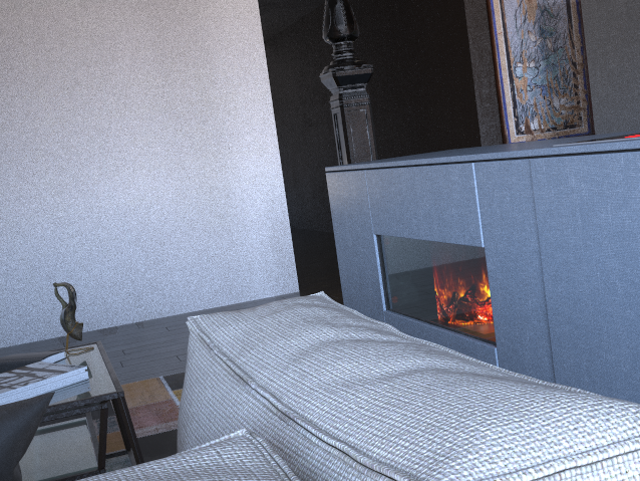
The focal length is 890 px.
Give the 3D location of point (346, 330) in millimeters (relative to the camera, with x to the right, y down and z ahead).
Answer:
(37, 124, 1222)

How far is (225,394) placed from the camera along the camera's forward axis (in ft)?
3.92

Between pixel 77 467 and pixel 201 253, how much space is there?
3566mm

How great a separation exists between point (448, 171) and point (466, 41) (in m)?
3.93

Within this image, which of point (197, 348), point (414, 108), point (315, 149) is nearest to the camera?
point (197, 348)

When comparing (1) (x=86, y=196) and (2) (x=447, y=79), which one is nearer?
(1) (x=86, y=196)

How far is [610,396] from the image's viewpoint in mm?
2061

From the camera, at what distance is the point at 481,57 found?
6367 millimetres

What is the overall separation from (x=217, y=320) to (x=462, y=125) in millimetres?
5366

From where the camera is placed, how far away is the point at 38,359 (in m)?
2.56

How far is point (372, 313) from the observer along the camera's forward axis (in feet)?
11.6

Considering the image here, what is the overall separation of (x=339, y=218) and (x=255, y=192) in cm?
224

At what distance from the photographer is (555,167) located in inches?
83.7

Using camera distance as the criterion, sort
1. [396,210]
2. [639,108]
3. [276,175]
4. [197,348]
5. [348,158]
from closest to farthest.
[197,348] → [396,210] → [348,158] → [639,108] → [276,175]

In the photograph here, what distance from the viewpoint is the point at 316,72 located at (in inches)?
381

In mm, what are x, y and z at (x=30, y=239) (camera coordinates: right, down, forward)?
(-1758, -7, 5507)

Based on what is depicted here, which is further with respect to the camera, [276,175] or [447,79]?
[447,79]

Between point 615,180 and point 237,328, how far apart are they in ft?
3.15

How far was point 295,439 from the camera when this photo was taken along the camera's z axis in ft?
3.02

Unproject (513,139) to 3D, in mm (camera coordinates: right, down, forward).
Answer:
(1408, -739, 6419)

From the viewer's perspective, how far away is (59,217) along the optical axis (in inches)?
219

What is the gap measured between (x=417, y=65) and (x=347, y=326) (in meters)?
6.20

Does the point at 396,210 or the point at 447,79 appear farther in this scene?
the point at 447,79
